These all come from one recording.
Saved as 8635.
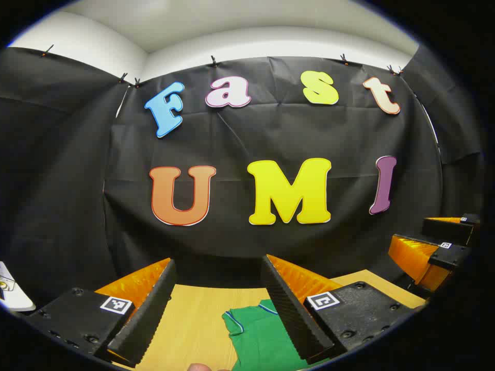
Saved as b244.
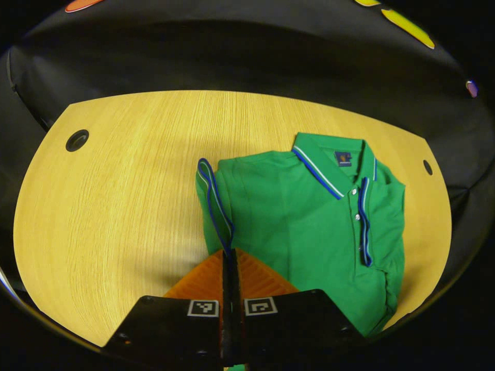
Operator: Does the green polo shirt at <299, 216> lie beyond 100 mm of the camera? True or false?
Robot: True
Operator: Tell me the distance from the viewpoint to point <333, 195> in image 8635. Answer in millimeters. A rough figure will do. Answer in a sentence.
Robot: That's 592 mm.
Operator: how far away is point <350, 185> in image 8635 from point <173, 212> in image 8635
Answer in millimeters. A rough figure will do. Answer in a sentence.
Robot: I'd say 721 mm.
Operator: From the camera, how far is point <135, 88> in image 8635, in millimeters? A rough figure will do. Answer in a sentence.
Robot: Its depth is about 585 mm.
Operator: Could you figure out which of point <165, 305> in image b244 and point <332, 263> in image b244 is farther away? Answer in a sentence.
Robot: The farther one is point <332, 263> in image b244.
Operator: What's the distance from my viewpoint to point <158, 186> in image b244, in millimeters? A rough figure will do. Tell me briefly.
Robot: About 173 mm.
